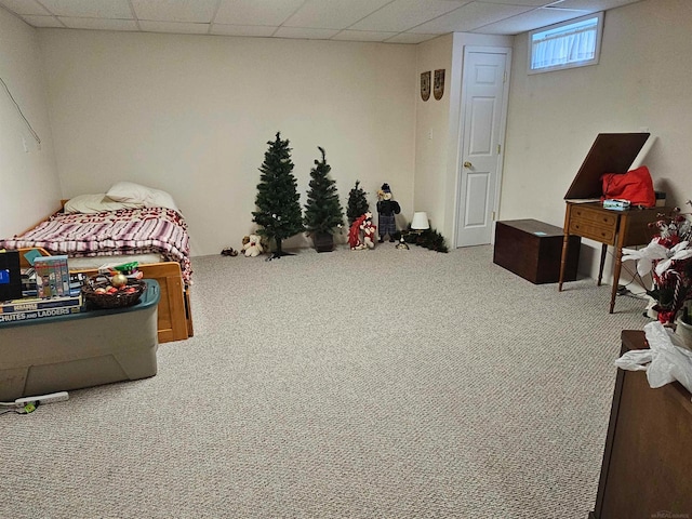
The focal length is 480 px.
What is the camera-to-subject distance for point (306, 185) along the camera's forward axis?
210 inches

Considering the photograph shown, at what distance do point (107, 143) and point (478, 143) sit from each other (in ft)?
12.2

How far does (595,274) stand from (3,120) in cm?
475

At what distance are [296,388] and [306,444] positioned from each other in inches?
18.5

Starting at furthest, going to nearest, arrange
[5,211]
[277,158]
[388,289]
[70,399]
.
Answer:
[277,158] → [388,289] → [5,211] → [70,399]

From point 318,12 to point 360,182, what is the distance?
6.88 feet

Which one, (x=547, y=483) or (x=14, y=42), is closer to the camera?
(x=547, y=483)

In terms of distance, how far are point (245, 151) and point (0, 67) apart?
218 centimetres

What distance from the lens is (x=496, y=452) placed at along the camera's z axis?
2.04 metres

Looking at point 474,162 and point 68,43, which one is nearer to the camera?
point 68,43

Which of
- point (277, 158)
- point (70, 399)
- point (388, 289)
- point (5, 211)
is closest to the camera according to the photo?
point (70, 399)

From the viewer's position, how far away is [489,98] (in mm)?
4961

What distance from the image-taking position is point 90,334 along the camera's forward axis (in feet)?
7.93

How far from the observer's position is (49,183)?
421 cm

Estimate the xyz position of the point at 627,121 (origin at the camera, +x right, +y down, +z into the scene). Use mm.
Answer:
(2164, -1059, 3703)

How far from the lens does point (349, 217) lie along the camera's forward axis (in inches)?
215

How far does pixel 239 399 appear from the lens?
8.02 ft

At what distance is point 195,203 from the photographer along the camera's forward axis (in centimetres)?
501

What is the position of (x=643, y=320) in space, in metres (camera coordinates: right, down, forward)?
(2.05, 0.42, 3.31)

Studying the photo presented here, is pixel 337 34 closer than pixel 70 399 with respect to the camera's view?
No

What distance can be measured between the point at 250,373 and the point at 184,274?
938 millimetres

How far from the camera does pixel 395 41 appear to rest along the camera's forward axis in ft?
16.7

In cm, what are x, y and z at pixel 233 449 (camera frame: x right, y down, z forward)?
(-49, 82, 207)
